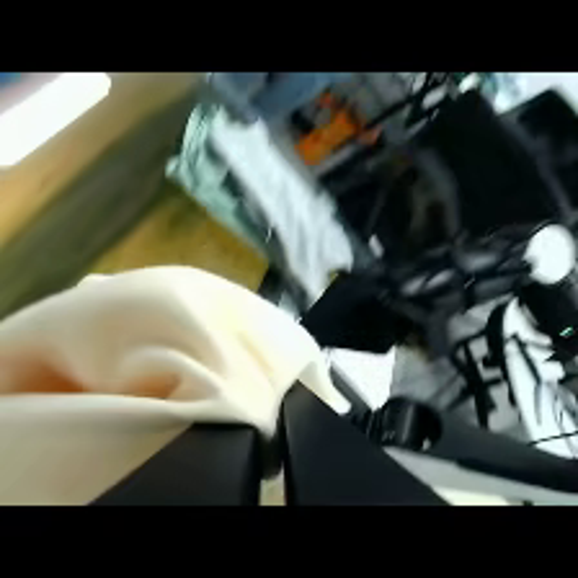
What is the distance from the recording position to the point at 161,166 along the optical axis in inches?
31.36

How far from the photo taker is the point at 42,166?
2.141 feet

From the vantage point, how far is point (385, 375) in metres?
1.034

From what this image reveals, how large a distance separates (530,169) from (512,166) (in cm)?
3.9

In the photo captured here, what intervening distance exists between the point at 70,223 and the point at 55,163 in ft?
0.238

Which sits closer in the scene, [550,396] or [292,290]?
[292,290]

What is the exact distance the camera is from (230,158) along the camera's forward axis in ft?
2.739

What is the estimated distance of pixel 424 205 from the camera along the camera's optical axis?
1548 millimetres

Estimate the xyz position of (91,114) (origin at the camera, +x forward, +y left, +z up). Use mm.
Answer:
(737, 212, 220)

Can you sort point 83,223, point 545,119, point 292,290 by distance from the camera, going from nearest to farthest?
point 83,223
point 292,290
point 545,119

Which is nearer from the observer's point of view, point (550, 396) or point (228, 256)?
point (228, 256)

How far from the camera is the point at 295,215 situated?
89.9cm

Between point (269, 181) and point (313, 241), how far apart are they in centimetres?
10.9

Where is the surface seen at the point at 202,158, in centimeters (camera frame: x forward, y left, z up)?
(82.5, 8.9, 18.7)

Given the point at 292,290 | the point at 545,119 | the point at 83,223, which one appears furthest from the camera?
the point at 545,119

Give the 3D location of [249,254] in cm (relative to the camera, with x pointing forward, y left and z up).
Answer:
(88.0, 2.9, 6.4)

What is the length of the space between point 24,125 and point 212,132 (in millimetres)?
269

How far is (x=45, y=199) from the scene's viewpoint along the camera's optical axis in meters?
0.636

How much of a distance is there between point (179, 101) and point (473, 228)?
0.907 m

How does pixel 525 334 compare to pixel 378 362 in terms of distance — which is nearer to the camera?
pixel 378 362

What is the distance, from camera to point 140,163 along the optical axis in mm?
769

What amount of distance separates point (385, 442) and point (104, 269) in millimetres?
367

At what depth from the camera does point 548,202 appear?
1402 millimetres
